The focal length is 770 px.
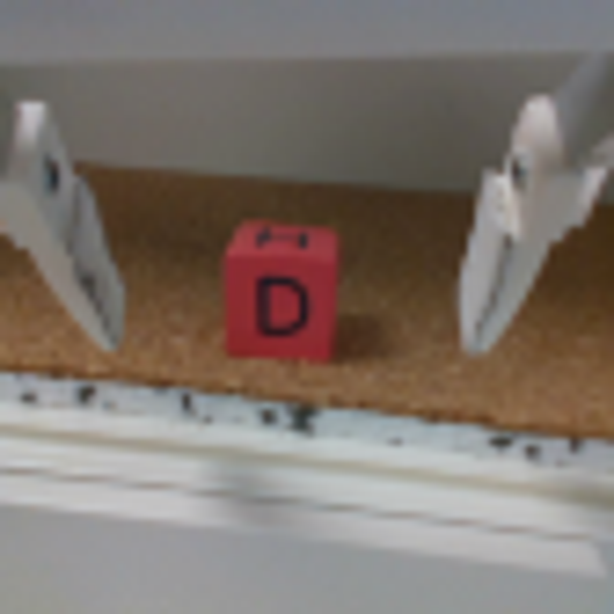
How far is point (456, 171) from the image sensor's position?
48.6 centimetres

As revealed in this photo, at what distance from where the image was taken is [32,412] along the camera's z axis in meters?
0.227

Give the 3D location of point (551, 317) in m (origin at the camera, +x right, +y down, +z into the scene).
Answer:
(0.087, 0.004, 0.282)

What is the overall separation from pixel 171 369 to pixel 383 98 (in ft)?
0.981

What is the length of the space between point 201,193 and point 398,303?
19.2 cm

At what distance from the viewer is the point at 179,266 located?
317 mm

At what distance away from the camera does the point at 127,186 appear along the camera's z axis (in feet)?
1.458

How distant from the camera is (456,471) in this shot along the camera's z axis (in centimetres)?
20.7

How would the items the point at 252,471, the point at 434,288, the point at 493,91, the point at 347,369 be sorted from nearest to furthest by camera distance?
the point at 252,471
the point at 347,369
the point at 434,288
the point at 493,91

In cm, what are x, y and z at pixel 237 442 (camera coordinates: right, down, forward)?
(-2.2, 3.8, 21.7)

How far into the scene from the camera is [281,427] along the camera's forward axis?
223mm

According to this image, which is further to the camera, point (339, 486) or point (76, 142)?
point (76, 142)

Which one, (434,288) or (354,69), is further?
(354,69)

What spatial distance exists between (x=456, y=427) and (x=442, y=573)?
0.152ft

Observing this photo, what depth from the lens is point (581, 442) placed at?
20.9cm

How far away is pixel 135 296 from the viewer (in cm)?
28.4

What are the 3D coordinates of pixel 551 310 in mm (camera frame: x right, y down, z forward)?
(89, 1, 289)

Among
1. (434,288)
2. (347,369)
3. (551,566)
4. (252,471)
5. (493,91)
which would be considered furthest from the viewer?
(493,91)

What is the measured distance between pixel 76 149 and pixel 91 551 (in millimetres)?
380

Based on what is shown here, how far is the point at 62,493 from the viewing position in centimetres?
19.4

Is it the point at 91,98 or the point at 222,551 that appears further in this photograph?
the point at 91,98

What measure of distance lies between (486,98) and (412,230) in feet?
0.437
